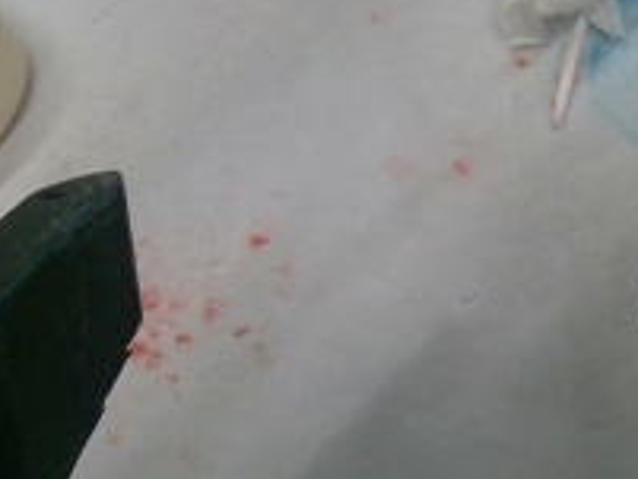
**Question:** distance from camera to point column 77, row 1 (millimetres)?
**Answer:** Roughly 224 mm.

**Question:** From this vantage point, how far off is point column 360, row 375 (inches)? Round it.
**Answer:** 5 in or so.

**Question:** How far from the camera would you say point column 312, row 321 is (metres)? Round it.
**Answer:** 0.14 m from the camera.

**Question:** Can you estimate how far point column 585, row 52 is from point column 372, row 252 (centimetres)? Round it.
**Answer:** 6 cm

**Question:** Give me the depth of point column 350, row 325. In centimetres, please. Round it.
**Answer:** It's 13 cm away.

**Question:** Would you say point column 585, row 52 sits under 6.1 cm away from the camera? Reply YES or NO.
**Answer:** NO

